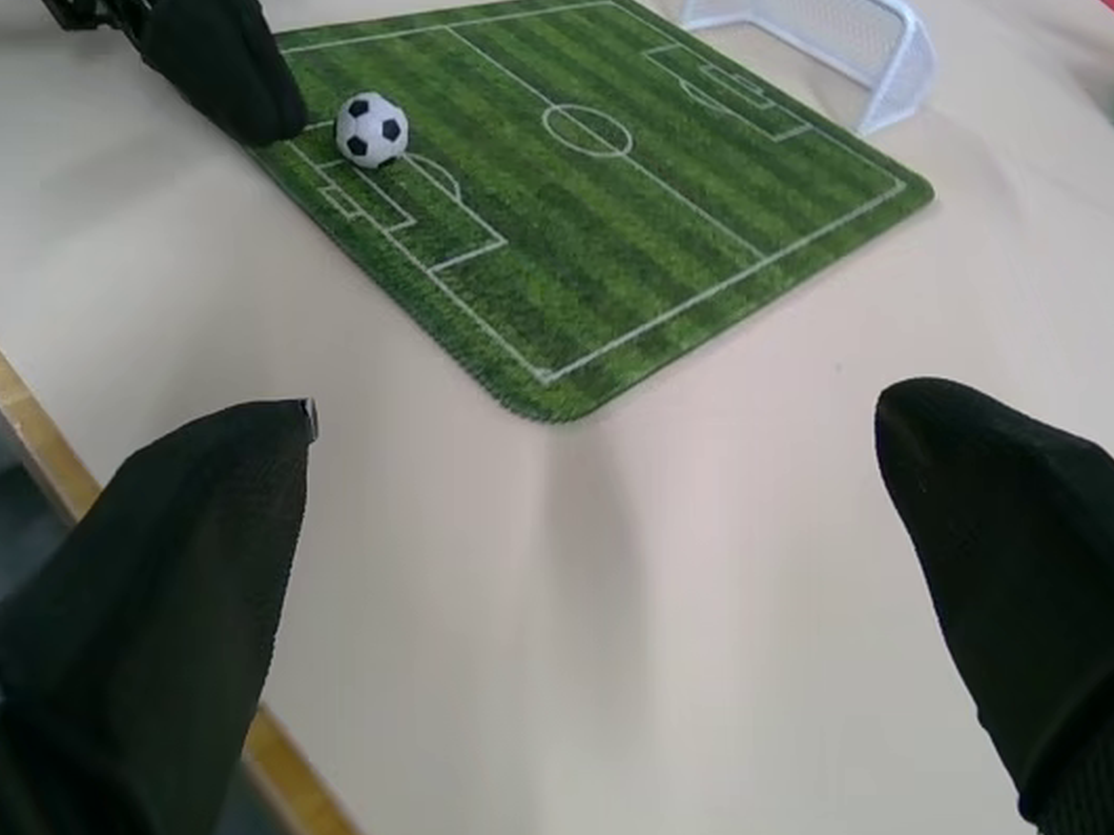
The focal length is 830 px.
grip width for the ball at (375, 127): 2.2 cm
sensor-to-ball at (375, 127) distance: 24.8 cm
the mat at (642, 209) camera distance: 27.9 cm
